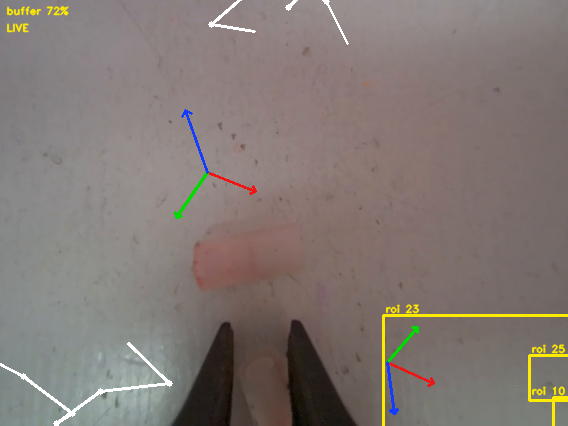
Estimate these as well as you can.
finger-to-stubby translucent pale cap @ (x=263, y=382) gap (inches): 0.7
